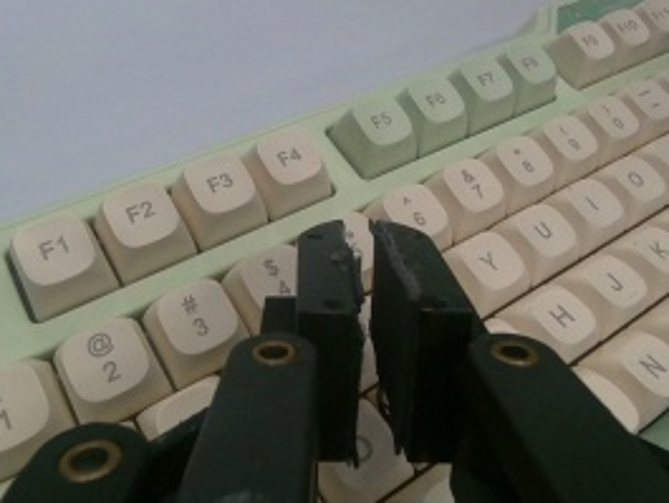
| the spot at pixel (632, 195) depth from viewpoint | 15.1 cm. |
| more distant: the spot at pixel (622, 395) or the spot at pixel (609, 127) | The spot at pixel (609, 127). |
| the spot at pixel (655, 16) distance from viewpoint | 19.4 cm. |
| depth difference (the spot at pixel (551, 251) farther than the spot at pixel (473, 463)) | 6.2 cm. |
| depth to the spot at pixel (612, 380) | 11.8 cm. |
